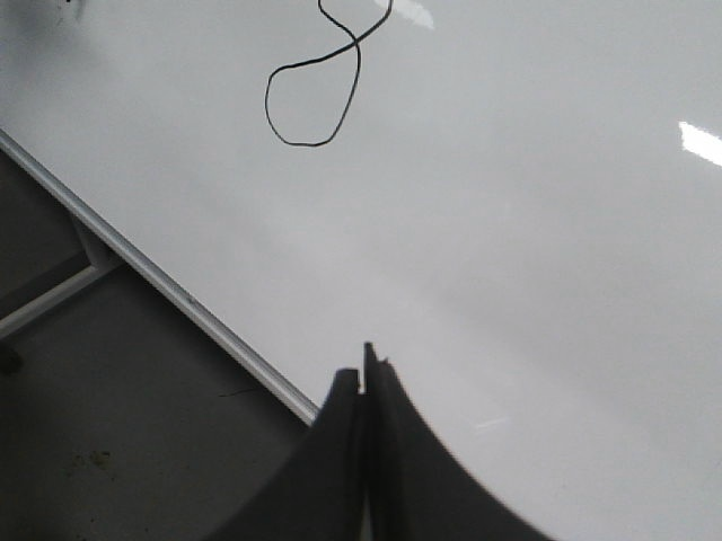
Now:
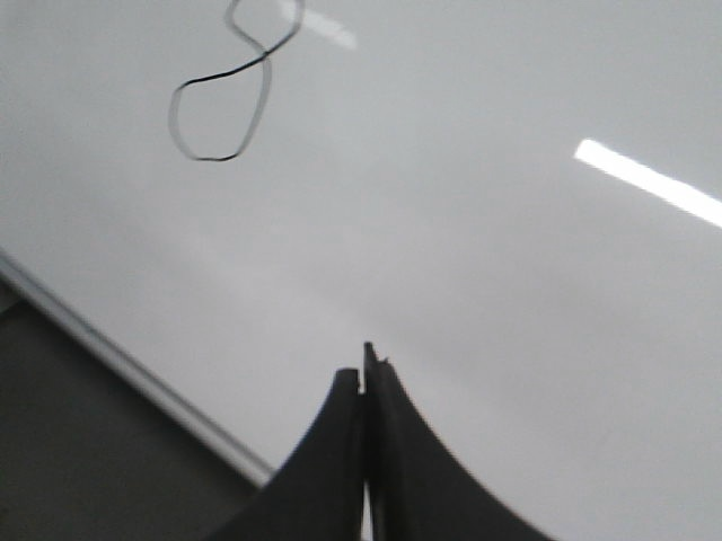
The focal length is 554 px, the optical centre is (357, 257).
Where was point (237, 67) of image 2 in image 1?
[328, 53]
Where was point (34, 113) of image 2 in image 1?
[139, 100]
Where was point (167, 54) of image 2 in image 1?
[261, 42]
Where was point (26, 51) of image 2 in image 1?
[131, 41]
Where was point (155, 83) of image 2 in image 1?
[250, 71]
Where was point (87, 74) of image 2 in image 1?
[187, 63]
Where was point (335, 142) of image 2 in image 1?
[424, 127]
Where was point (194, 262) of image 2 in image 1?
[285, 242]
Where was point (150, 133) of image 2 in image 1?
[245, 119]
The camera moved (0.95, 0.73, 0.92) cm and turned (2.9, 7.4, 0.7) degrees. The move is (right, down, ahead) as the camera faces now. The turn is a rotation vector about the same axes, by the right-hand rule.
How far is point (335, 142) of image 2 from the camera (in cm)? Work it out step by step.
Same point in image 1: (424, 127)
Lens distortion: small
With the camera's turn undone = (424, 127) rotated by (-2.9, -7.4, -0.7) degrees = (350, 157)
Disparity in x = 350 − 335 = 15 px
Pixels from centre = 350 − 357 = -7 px
Depth = (focal length × move right − pixels from centre × move ahead) / disparity = (554 × 0.95 − (-7) × 0.92) / 15 = (526.3 − (-6.44)) / 15 = 532.74 / 15 = 35.5 cm
